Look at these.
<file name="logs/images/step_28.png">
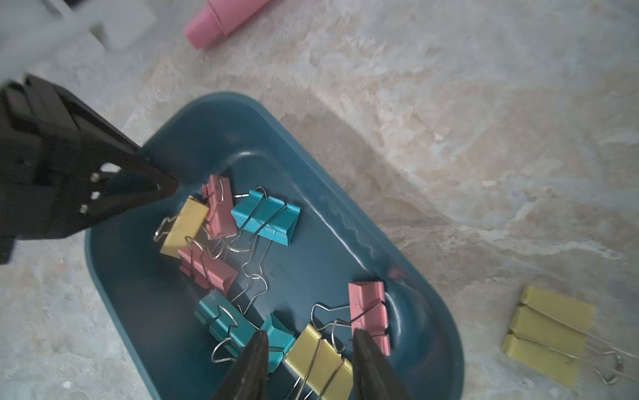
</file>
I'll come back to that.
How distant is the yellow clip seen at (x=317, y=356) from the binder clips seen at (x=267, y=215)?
11.1 cm
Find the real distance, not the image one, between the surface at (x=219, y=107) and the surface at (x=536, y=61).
27.4 cm
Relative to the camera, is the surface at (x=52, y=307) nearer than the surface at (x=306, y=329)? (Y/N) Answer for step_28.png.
N
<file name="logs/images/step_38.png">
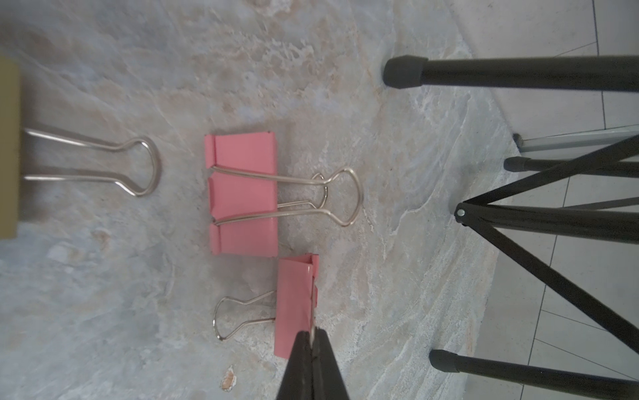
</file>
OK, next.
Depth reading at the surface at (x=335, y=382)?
6.5 cm
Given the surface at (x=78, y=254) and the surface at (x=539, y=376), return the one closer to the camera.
the surface at (x=78, y=254)
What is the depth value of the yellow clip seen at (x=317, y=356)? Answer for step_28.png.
17.2 cm
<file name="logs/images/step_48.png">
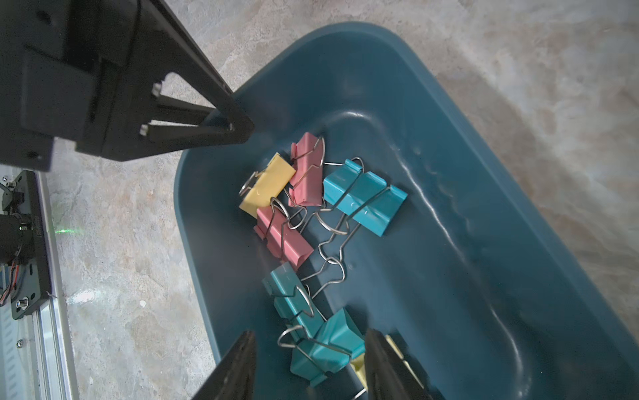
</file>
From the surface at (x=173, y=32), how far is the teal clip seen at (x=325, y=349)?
18.4 cm
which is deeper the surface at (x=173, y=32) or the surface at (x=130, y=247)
the surface at (x=130, y=247)
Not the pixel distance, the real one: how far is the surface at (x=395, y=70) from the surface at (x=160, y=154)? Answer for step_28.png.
22.5 cm
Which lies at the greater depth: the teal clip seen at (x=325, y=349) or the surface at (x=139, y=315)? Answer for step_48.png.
the surface at (x=139, y=315)
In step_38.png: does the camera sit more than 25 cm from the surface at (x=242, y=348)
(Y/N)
N
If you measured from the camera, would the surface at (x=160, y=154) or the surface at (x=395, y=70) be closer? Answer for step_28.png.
the surface at (x=160, y=154)
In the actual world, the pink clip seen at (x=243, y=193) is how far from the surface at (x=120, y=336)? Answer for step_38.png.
7.5 cm
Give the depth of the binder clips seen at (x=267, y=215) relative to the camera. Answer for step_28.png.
19.1 cm
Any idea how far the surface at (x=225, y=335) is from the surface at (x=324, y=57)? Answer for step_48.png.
17.4 cm
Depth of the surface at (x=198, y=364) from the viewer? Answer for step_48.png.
21.1 cm
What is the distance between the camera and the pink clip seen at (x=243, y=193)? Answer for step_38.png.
10.1 cm
